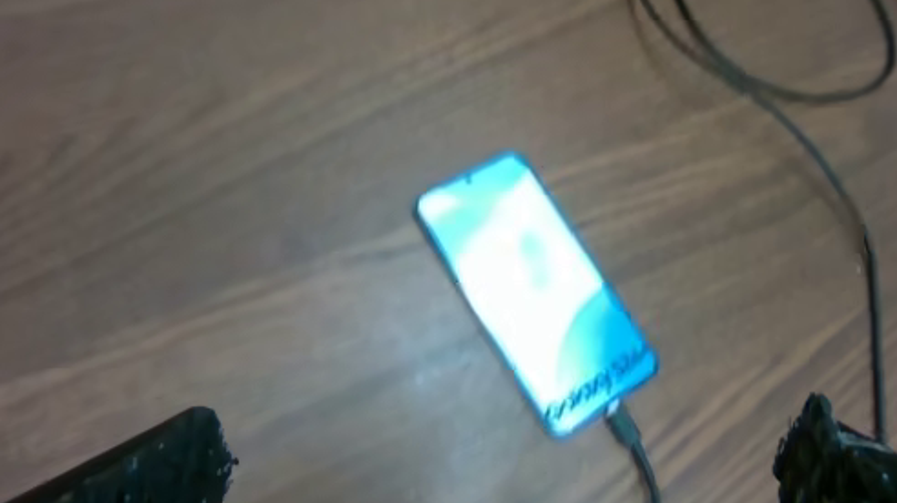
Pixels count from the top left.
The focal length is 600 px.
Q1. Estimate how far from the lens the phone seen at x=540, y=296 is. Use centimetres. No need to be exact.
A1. 34 cm

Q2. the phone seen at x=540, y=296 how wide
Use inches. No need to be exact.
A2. 3 in

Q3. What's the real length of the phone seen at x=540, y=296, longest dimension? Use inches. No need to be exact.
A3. 6 in

